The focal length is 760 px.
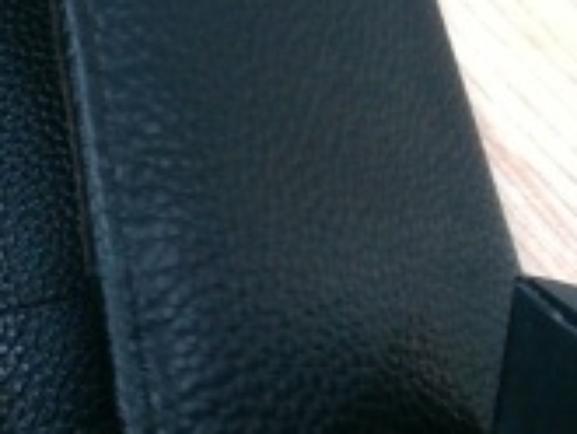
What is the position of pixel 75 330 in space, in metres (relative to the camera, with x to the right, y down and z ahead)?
(-0.030, 0.016, 0.104)

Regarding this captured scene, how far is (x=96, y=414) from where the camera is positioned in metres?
0.099

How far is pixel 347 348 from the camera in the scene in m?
0.091

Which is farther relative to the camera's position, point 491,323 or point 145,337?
point 491,323

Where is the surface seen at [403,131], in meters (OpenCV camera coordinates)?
(0.015, -0.012, 0.110)

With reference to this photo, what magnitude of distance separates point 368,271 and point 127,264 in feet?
0.103

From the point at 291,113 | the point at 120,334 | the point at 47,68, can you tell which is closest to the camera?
the point at 120,334

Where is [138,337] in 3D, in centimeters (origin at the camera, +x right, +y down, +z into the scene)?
(-1.6, 1.3, 7.9)

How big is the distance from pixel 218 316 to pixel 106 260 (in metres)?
0.014

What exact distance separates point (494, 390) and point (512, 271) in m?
0.019

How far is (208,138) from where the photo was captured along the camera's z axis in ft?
0.301

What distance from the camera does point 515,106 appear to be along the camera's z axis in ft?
0.535

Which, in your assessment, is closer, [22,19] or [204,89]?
[204,89]

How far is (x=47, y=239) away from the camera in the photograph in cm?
10.8

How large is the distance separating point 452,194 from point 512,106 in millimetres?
59

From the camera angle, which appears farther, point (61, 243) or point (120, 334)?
point (61, 243)

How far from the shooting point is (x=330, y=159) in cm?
10.0

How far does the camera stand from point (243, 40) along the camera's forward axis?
0.327ft

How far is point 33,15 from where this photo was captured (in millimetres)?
123

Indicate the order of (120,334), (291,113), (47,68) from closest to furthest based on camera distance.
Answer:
(120,334), (291,113), (47,68)

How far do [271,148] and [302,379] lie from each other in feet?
0.094

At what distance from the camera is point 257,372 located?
0.084 metres

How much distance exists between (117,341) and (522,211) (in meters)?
0.102
